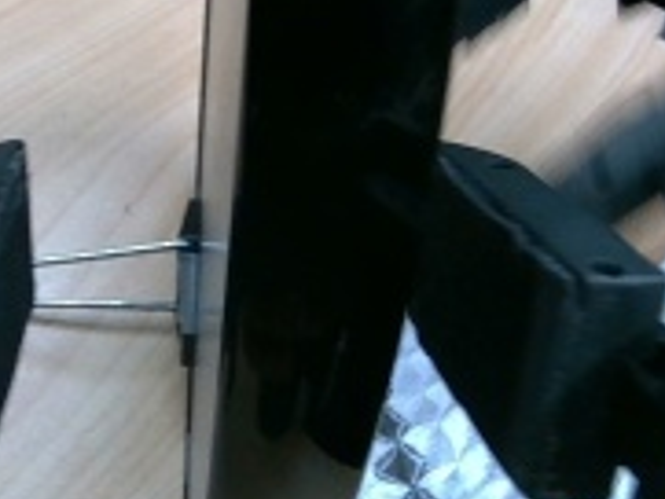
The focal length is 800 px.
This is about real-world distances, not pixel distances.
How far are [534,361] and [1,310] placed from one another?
0.182 feet

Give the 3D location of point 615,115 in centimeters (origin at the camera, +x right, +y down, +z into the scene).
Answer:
(11.9, -5.9, 37.5)

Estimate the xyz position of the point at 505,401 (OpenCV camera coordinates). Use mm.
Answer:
(17, 16, 88)

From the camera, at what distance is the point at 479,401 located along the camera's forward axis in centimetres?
9.3

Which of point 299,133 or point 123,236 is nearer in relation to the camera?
point 299,133

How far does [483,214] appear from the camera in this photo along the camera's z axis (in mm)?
93

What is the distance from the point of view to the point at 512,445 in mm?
88

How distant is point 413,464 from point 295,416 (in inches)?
4.72

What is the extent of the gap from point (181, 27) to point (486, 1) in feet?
0.543

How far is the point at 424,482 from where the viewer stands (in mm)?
186

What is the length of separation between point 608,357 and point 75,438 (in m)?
0.136

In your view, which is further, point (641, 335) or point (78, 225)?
point (78, 225)

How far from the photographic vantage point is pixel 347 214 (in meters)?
0.068

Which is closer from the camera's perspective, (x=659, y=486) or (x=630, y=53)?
(x=659, y=486)

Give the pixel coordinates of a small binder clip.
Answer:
[181,284]

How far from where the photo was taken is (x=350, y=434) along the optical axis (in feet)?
0.258

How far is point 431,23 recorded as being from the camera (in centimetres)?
6.3

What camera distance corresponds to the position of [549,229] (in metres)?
0.088
